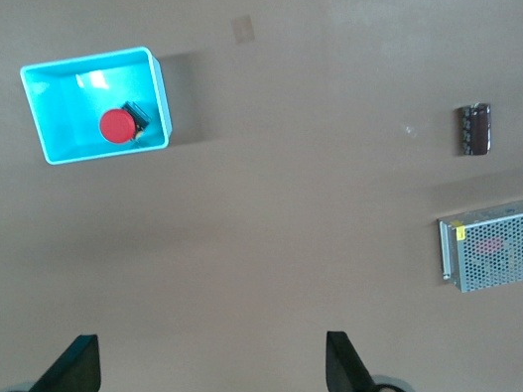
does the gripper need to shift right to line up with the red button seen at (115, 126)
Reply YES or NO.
NO
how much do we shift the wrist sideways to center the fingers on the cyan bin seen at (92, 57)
Left by 5.7 in
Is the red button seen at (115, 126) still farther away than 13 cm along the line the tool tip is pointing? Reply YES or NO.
YES
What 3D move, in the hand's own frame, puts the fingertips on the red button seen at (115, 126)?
Left by 4.9 in, up by 4.6 in, forward by 10.4 in
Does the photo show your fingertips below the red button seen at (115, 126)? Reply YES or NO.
YES
